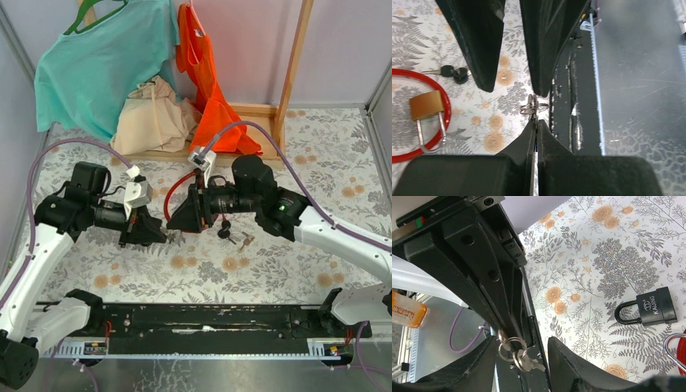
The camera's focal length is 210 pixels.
The sideways correction needed to align the end effector with the matte black padlock located at column 654, row 306 is 208mm to the right.
The axial distance from the jaws to the matte black padlock located at column 654, row 306 is 137mm.
